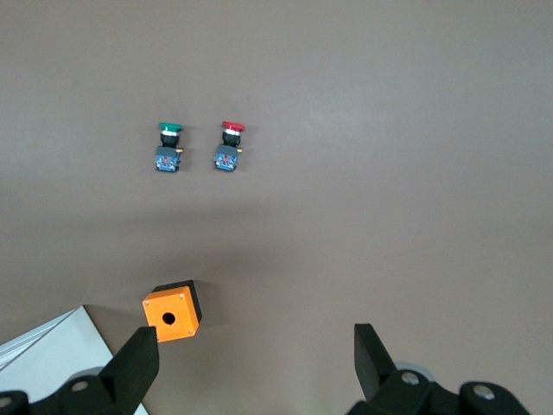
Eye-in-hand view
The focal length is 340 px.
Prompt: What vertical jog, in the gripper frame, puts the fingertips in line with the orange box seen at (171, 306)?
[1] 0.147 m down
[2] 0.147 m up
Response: [1]

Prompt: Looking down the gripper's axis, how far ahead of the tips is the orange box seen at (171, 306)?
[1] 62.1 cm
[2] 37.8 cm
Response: [2]

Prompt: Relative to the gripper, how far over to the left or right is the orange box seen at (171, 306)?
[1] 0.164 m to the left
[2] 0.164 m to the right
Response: [1]

